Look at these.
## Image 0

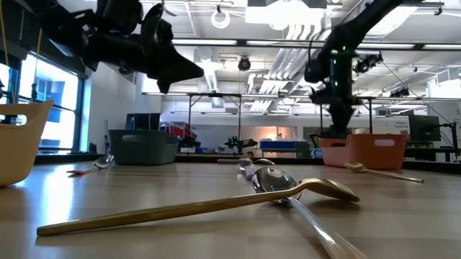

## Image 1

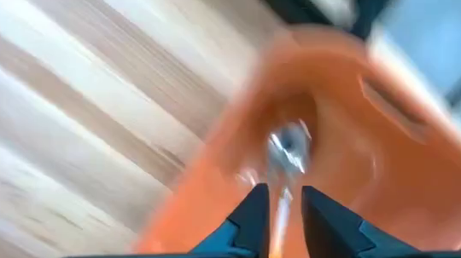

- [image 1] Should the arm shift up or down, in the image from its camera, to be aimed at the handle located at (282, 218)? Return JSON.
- {"result": "down"}
